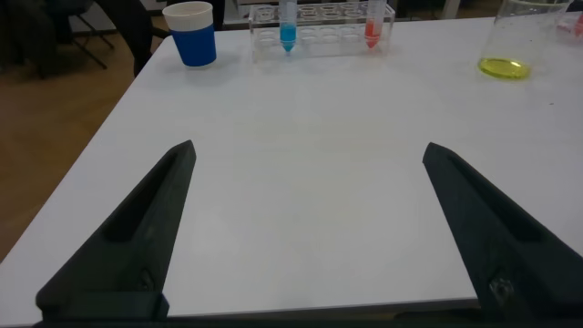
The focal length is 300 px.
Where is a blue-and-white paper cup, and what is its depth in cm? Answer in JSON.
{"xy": [201, 51], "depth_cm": 48.5}
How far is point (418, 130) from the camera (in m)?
0.36
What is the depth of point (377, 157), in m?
0.33
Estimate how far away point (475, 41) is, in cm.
54.7
